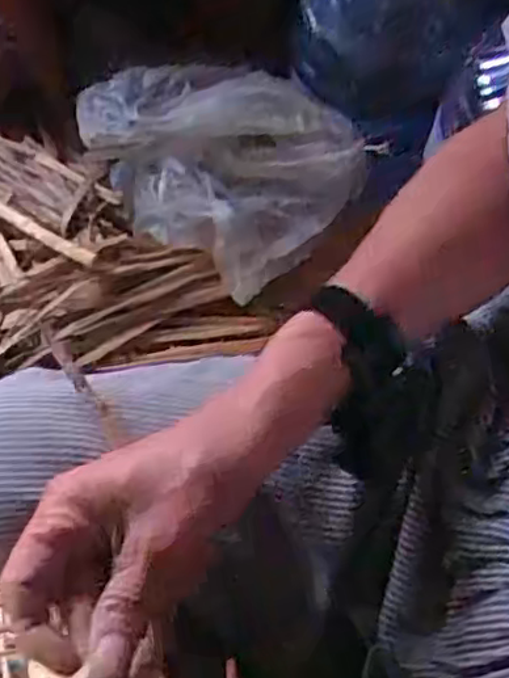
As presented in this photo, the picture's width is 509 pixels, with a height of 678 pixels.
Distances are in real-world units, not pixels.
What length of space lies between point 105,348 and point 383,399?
0.54 meters

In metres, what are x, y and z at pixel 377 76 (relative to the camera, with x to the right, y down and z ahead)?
(0.143, -0.312, 0.945)

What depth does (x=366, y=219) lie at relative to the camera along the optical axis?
38.87 inches

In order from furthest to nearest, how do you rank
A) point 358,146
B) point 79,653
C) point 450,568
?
point 358,146 → point 450,568 → point 79,653

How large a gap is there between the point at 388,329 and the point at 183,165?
601 millimetres

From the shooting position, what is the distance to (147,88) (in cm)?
98.3

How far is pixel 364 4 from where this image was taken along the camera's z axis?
3.045ft

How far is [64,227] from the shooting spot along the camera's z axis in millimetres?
1003

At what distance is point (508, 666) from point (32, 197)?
33.81 inches

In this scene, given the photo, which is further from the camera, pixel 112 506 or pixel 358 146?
pixel 358 146

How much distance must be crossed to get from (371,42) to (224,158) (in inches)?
8.80

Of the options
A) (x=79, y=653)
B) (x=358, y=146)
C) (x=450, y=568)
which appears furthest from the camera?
(x=358, y=146)

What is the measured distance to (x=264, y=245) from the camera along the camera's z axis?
955 mm

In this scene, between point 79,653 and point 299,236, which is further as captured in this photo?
point 299,236

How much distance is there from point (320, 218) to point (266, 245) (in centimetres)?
7.4

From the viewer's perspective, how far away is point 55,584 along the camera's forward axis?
0.33 meters

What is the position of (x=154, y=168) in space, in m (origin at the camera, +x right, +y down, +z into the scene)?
(-0.135, -0.225, 1.015)

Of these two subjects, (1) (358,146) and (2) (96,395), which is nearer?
(2) (96,395)

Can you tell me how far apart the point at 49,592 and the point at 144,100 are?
2.491 feet

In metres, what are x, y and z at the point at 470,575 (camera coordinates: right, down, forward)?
(0.116, 0.128, 0.422)

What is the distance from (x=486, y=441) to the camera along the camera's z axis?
0.44 metres

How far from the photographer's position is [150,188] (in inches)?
39.99

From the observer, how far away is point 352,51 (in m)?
0.95
